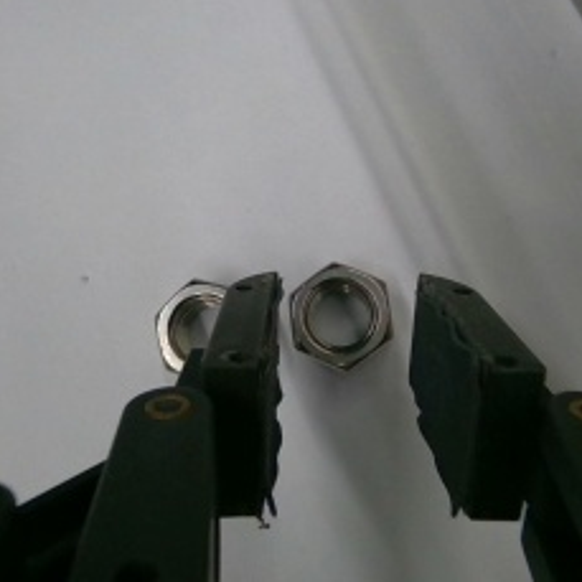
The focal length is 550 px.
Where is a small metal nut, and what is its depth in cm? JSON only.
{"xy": [339, 280], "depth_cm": 12.6}
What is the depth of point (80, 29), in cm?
15.1
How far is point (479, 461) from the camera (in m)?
0.073
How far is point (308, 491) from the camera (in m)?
0.122
